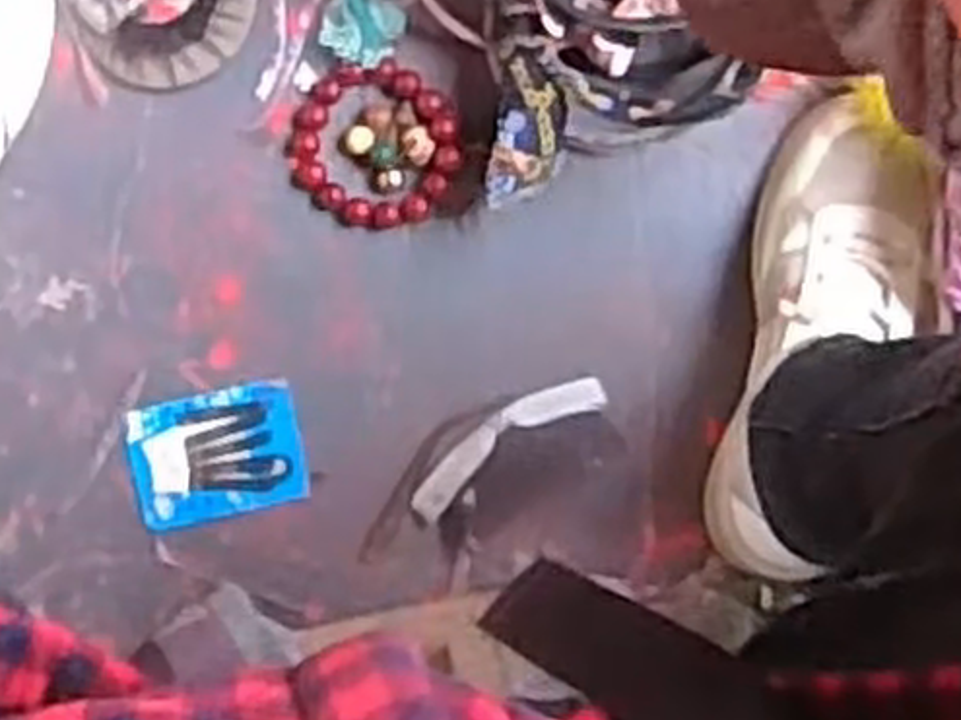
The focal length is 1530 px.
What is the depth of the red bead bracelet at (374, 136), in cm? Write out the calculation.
Edge pixels: (284, 146), (463, 146)
Physical size: about 9.2 cm
Apparent size = 463 - 284 = 179 px
Depth = focal length * physical size / apparent size = 1530 * 9.2 / 179 = 78.6 cm
